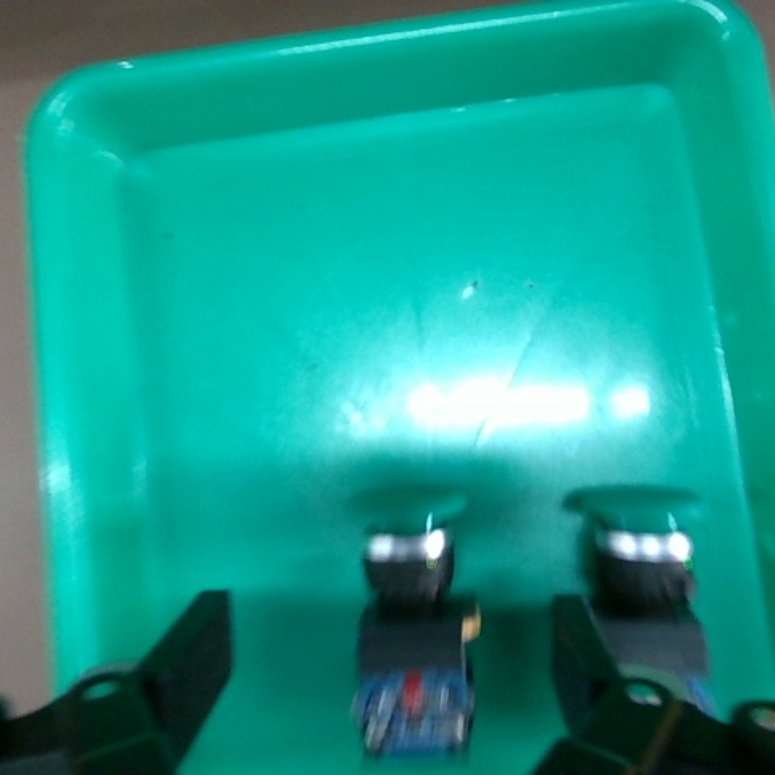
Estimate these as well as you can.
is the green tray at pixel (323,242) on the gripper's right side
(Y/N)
N

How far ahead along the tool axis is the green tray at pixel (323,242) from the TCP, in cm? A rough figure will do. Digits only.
8

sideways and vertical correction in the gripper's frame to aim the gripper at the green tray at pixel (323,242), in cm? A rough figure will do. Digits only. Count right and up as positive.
[-3, 11]

